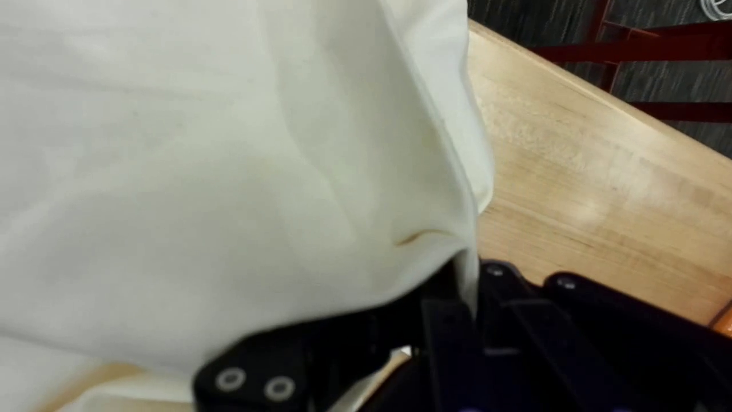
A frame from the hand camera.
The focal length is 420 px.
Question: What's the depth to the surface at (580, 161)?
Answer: Close to 27.7 centimetres.

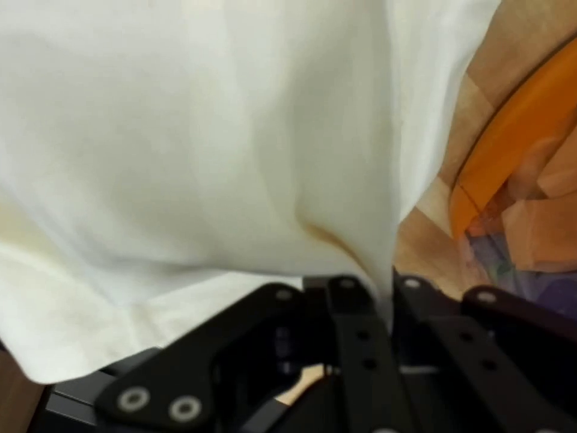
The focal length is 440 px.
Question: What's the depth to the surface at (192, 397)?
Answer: Close to 8.5 centimetres.

